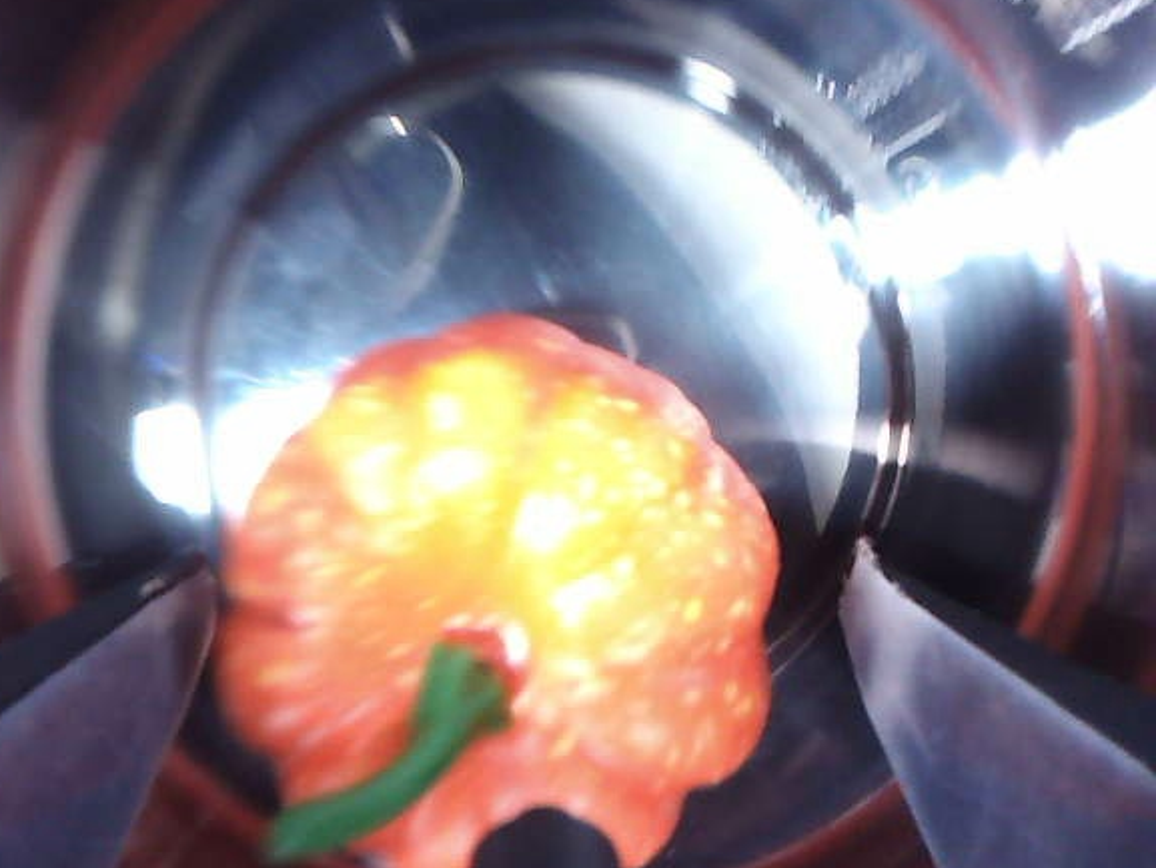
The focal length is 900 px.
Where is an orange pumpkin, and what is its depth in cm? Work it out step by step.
Position in the image: (497, 504)
Edges: (293, 435), (706, 784)
Span in the image = √((706 - 293)² + (784 - 435)²) = 541 px
Physical span ≈ 6.1 cm
Distance = focal length × physical span / span in the image = 900 × 6.1 / 541 = 10.1 cm
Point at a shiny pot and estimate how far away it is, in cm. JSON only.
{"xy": [676, 163], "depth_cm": 14.2}
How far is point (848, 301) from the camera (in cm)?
14.1
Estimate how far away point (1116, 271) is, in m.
0.122
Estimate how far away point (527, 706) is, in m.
0.097
